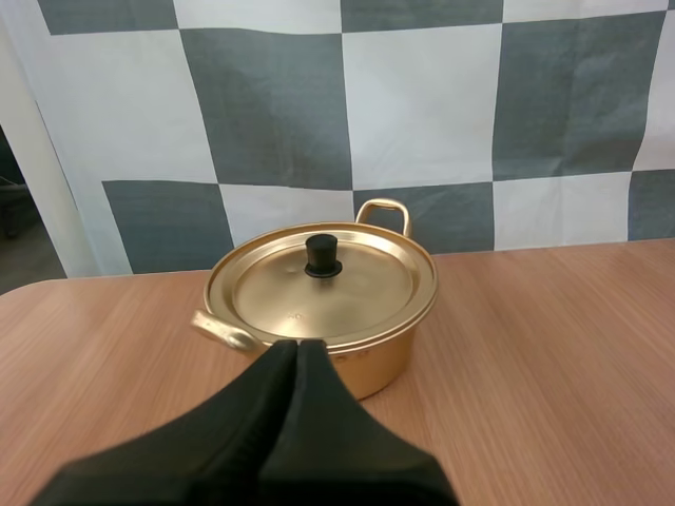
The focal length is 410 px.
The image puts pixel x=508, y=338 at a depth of 33.8 cm.
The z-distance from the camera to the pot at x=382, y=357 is 26.8 cm.
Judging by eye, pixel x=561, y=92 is 42.6 cm from the camera.
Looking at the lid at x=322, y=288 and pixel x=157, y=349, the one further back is pixel x=157, y=349.
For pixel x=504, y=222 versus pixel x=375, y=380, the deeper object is pixel x=504, y=222.
